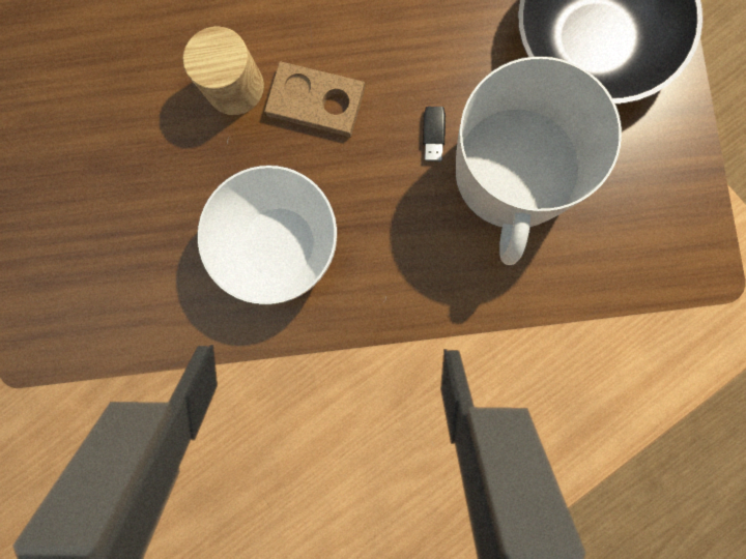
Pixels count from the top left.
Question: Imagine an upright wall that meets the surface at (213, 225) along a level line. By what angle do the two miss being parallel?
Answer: Approx. 21 deg.

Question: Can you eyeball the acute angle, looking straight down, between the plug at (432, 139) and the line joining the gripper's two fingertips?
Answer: Approx. 89 deg.

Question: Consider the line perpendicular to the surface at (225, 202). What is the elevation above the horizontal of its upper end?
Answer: Approx. 21 deg.

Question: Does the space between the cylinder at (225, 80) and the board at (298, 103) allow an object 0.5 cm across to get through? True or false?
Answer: True.

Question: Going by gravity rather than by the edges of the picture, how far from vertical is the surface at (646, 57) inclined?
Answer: Approx. 59 deg.

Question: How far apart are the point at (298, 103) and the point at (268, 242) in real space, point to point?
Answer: Approx. 10.5 cm.

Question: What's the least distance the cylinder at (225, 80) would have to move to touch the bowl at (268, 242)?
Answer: Approx. 5.7 cm.

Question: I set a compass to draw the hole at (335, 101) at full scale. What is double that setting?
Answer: Approx. 2.0 cm.

